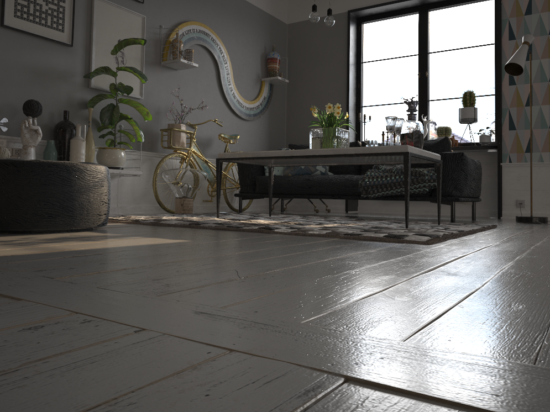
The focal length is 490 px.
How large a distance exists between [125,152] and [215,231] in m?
2.18

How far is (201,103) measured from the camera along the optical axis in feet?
17.4

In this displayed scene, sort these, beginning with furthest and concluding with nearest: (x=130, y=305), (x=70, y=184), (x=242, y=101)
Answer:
(x=242, y=101) → (x=70, y=184) → (x=130, y=305)

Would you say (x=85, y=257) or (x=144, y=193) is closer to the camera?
(x=85, y=257)

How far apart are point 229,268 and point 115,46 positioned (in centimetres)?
337

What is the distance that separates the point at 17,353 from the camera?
23.5 inches

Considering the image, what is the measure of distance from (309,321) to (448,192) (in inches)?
137

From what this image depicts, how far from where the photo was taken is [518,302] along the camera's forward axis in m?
0.96

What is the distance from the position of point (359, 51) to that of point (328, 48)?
404mm

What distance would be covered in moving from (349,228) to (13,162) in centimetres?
166

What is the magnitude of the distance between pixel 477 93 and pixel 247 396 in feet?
124

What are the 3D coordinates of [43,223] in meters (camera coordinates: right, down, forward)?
(-1.06, 0.08, 2.25)

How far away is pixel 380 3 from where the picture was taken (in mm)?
5982

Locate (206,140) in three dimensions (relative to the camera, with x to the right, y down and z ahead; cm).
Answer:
(-76, -73, 540)

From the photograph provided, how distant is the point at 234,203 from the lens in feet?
19.2

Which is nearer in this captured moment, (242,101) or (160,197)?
(160,197)

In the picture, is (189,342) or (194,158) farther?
(194,158)

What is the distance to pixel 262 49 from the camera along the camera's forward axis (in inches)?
246

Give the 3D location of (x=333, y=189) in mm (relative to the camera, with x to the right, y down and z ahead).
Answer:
(534, -150, 4462)

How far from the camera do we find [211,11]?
17.7 ft

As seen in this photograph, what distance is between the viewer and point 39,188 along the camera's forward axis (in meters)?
2.23

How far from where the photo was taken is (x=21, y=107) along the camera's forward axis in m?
3.65

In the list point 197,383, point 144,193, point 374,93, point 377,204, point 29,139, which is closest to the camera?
point 197,383
